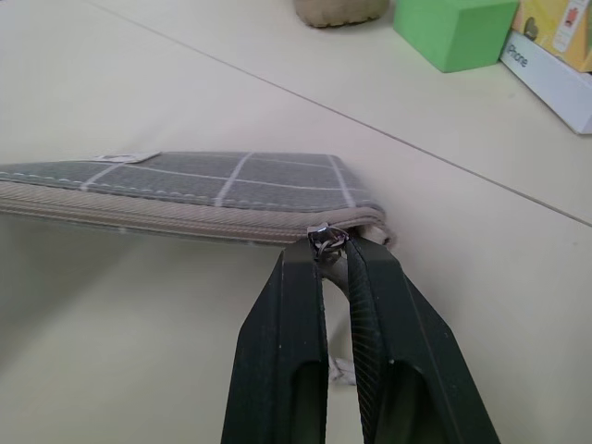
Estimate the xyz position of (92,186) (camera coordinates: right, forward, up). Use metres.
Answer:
(-0.058, 0.106, 0.010)

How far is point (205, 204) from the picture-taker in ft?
0.324

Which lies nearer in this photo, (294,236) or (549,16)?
(294,236)

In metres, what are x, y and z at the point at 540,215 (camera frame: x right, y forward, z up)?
(0.138, 0.201, 0.003)

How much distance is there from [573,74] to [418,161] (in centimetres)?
12.7

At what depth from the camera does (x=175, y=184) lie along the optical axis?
116 mm

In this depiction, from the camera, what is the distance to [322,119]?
276 millimetres

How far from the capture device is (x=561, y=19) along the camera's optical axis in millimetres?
250

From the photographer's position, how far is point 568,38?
0.811ft

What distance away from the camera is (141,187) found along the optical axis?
0.359 ft

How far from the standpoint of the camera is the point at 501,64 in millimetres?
313

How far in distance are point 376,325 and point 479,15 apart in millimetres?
312

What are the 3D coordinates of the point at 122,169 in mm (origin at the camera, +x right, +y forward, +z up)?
(-61, 131, 19)

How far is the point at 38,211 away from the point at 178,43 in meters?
0.333

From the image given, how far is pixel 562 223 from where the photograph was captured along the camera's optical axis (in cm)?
19.6

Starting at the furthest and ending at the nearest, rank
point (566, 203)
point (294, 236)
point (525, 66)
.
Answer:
point (525, 66) > point (566, 203) > point (294, 236)

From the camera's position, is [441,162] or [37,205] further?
[441,162]

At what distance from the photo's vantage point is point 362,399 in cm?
6.9

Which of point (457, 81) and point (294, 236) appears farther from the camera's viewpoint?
point (457, 81)

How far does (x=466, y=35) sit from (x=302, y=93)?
0.139 m

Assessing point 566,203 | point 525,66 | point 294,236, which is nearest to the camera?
point 294,236

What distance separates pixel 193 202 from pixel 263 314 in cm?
4.5

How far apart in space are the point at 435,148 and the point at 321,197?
164 millimetres
